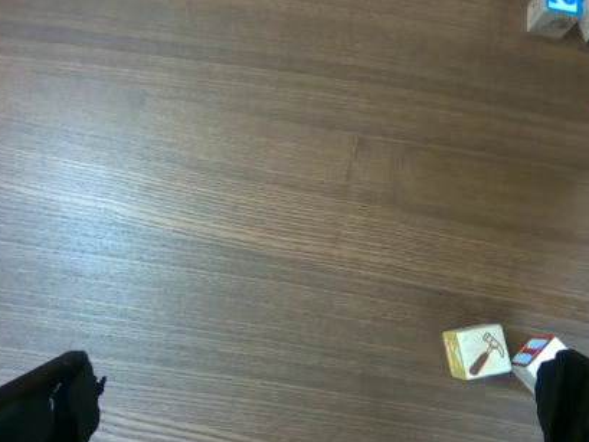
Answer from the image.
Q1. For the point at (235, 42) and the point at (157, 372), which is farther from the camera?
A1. Between the point at (235, 42) and the point at (157, 372), the object deeper in the scene is the point at (235, 42).

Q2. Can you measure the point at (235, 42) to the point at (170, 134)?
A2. The vector from the point at (235, 42) to the point at (170, 134) has a length of 9.2 centimetres.

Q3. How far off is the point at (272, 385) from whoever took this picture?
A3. The image puts the point at (272, 385) at a depth of 31.2 centimetres.

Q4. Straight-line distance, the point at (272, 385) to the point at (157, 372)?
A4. The segment joining the point at (272, 385) and the point at (157, 372) has a length of 7.6 centimetres.

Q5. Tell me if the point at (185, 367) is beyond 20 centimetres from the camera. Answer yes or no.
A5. yes

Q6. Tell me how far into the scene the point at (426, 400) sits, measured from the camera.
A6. The camera is separated from the point at (426, 400) by 30.9 centimetres.

